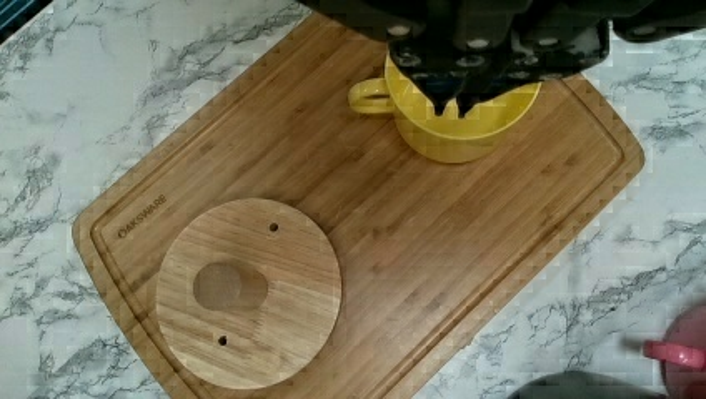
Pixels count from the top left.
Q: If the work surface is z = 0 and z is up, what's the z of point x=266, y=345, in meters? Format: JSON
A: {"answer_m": 0.042}
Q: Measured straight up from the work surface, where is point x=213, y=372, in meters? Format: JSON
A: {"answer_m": 0.042}
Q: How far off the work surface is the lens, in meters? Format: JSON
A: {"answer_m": 0.425}
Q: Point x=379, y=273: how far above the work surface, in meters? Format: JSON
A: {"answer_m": 0.016}
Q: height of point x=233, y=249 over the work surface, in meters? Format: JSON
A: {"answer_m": 0.039}
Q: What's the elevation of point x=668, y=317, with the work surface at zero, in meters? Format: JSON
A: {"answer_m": 0.000}
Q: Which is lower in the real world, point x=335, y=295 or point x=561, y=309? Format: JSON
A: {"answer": "point x=561, y=309"}
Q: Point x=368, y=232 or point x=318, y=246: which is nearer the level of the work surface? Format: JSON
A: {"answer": "point x=368, y=232"}
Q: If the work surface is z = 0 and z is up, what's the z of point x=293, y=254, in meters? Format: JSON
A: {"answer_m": 0.040}
